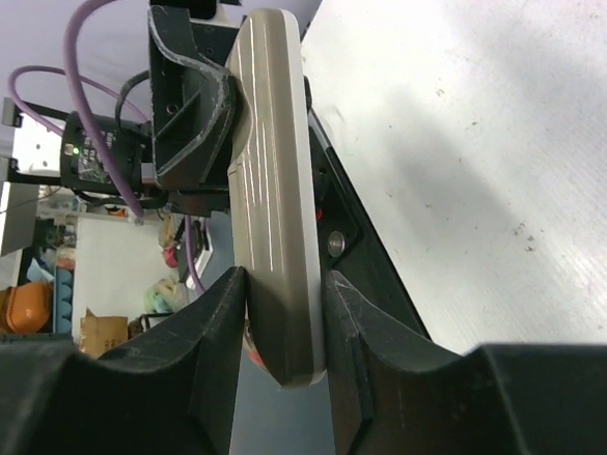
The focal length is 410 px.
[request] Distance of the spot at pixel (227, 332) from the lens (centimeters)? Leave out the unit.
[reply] 10.9
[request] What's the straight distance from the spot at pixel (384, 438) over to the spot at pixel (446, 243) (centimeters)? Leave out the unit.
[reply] 31.0
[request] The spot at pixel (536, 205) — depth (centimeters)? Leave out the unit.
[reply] 29.0
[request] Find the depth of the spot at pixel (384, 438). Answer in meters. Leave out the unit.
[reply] 0.064
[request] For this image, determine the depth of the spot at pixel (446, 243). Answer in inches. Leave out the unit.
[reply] 13.9
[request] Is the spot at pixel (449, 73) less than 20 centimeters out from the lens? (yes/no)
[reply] no
